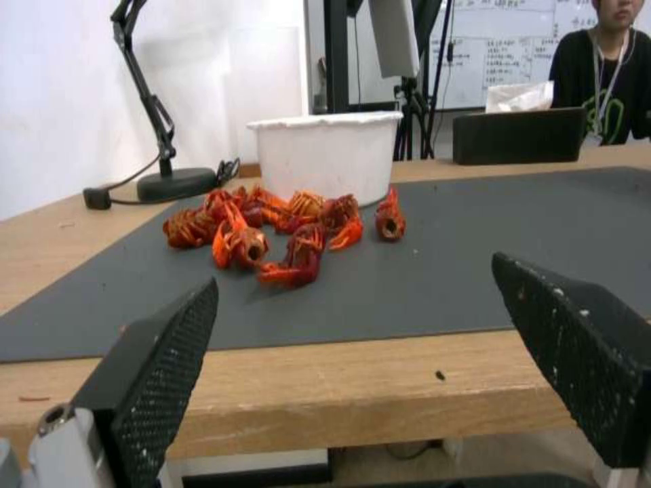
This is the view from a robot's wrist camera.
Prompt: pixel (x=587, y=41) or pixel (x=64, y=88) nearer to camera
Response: Pixel (x=64, y=88) is in front.

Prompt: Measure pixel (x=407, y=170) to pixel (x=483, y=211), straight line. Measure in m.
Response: Around 0.287 m, point to point.

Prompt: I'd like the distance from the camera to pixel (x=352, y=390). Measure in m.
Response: About 0.166 m from the camera.

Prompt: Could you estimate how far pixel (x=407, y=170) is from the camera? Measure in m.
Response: About 0.681 m from the camera.

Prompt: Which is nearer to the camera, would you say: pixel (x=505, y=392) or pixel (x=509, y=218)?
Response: It's pixel (x=505, y=392).

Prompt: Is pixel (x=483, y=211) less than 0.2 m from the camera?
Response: No.

